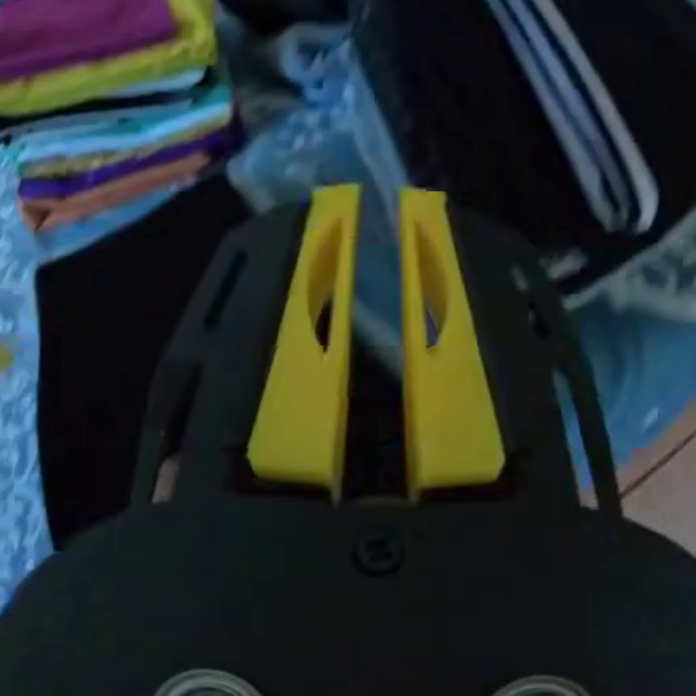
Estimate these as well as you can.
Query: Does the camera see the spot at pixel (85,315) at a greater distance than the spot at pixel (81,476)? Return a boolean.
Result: True
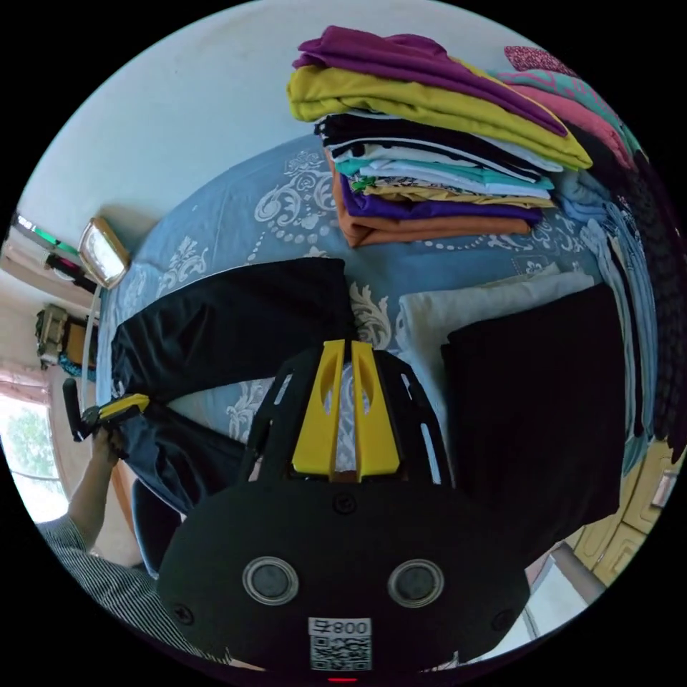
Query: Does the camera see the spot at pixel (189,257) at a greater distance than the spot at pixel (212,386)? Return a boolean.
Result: True
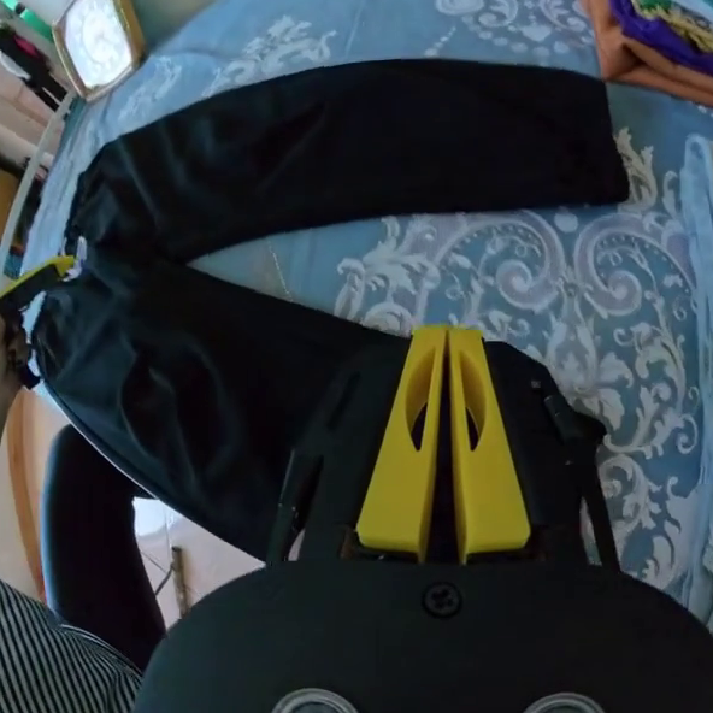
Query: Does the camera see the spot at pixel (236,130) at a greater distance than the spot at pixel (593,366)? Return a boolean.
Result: True
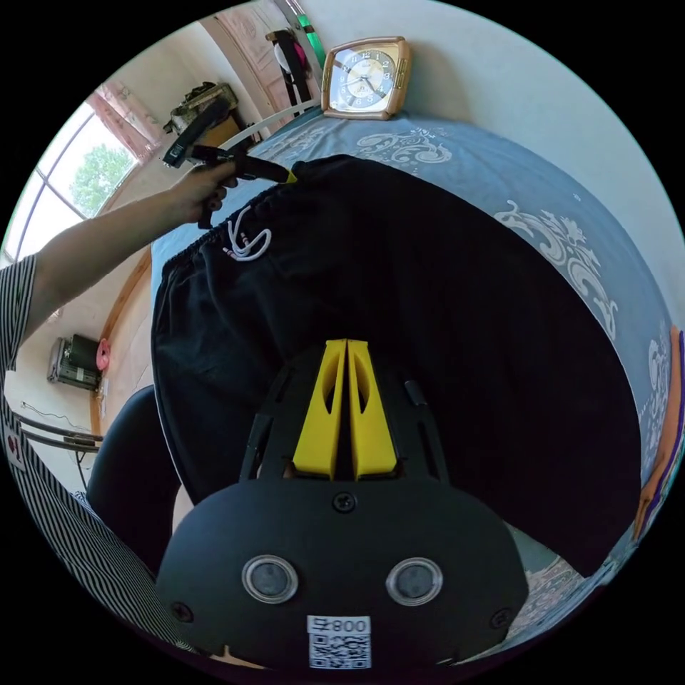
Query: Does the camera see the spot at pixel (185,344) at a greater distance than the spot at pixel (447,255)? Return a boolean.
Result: True
